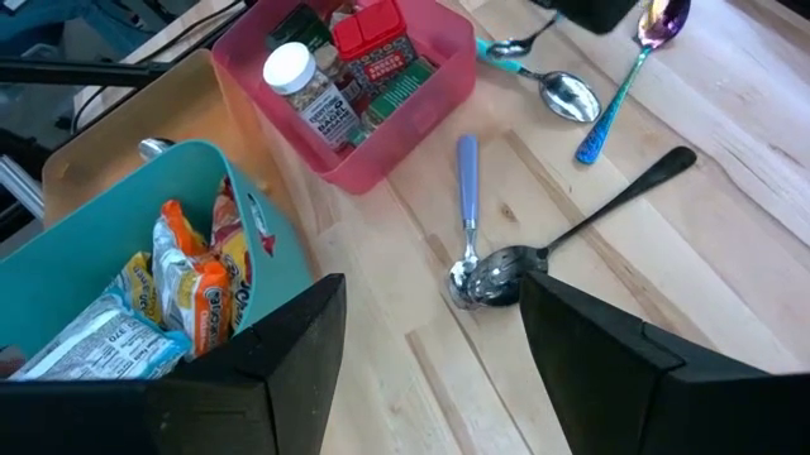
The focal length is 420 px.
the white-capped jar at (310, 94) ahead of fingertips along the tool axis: 0.277 meters
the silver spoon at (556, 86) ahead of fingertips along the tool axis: 0.295 meters
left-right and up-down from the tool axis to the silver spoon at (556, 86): 0.127 meters to the right; 0.043 meters up
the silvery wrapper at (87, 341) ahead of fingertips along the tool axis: 0.175 meters
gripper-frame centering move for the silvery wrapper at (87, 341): 0.261 meters to the left; 0.145 meters down
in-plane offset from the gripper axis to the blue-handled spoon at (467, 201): 0.045 meters to the right; 0.051 meters down
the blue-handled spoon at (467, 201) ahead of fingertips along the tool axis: 0.250 meters
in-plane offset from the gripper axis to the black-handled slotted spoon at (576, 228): 0.127 meters to the right; 0.061 meters down
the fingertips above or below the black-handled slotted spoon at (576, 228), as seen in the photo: below
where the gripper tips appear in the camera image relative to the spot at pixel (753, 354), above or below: above
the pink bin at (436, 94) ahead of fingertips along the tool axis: 0.286 meters
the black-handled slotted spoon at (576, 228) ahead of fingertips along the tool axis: 0.211 meters
